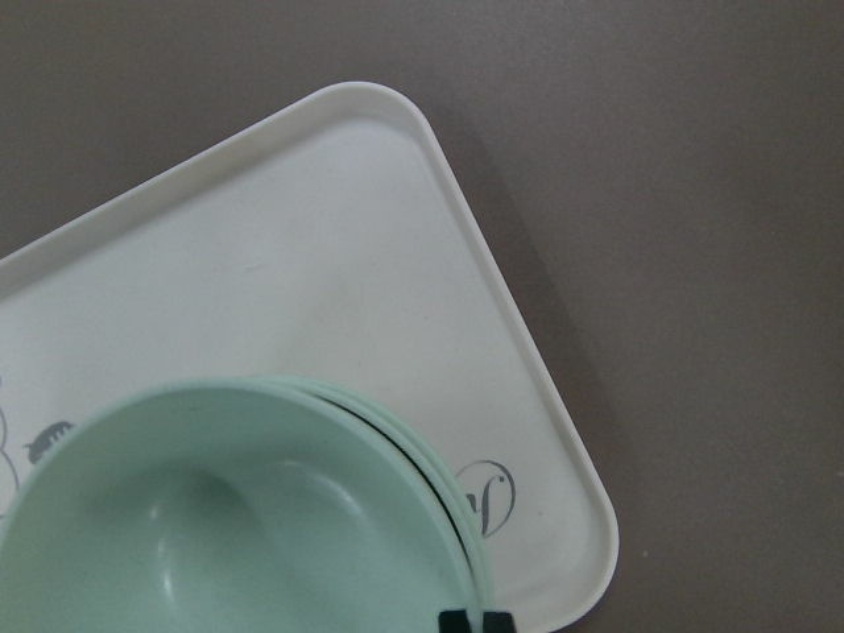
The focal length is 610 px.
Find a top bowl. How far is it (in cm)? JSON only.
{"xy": [239, 529], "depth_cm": 21.6}
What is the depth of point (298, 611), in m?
0.212
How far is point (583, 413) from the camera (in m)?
0.231
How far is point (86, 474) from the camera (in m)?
0.197
